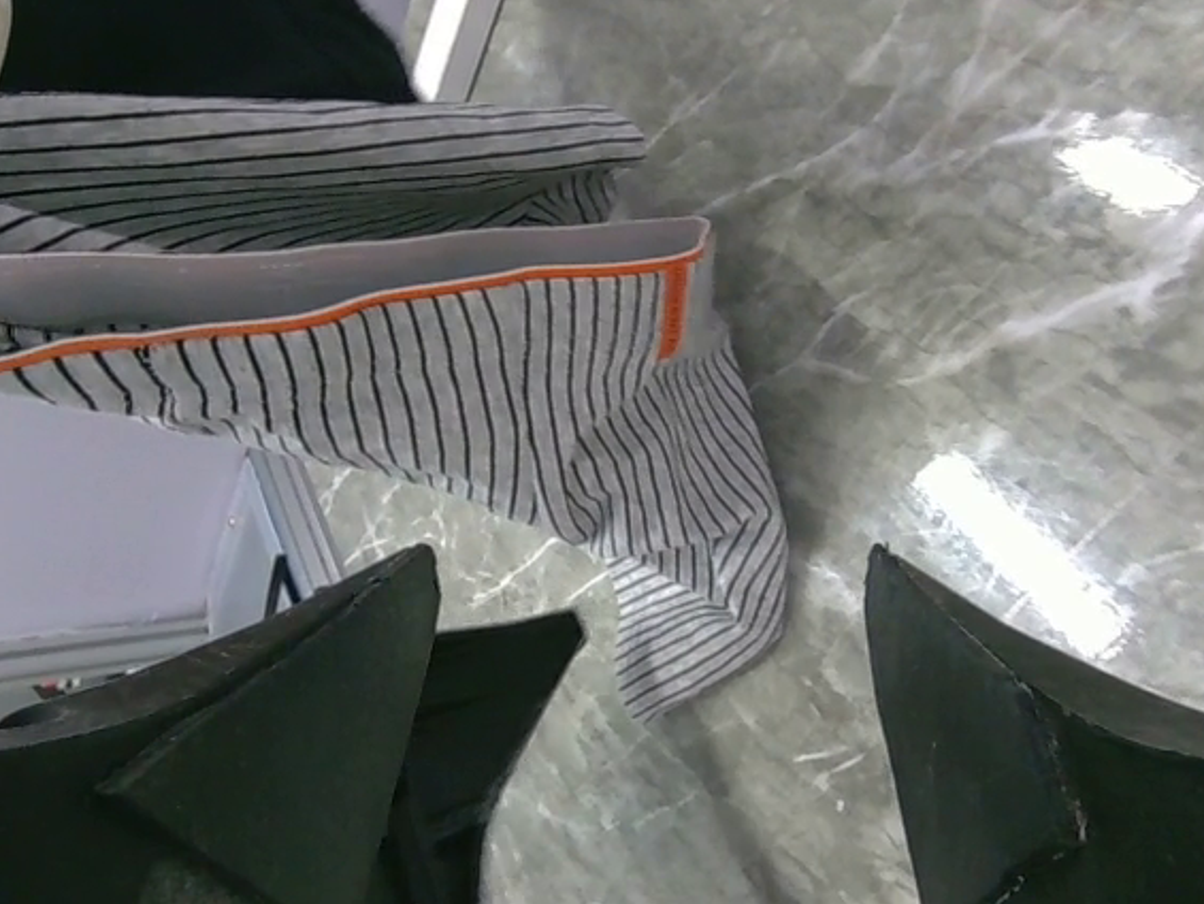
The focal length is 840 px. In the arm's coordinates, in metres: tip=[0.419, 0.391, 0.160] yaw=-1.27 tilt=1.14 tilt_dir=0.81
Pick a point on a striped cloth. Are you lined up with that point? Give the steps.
Striped cloth: pixel (525, 367)
Spot straight below the gripper: (1012, 540)
Gap right in the picture ~ -0.062 m
Gap up in the picture ~ 0.044 m
Picture right, in the arm's axes = (cos(yaw), sin(yaw)) = (cos(-1.27), sin(-1.27)) = (0.296, -0.955)
Picture up, in the arm's axes = (-sin(yaw), cos(yaw)) = (0.955, 0.296)
Move = gap right * picture right + gap up * picture up = -0.062 * (0.296, -0.955) + 0.044 * (0.955, 0.296) = (0.024, 0.072) m
Goal = tip + move = (0.419, 0.391) + (0.024, 0.072) = (0.443, 0.463) m
Distance to move = sqrt(0.024**2 + 0.072**2) = 0.076 m
Lined up (within 0.02 m)? 0.076 >= 0.02, so no
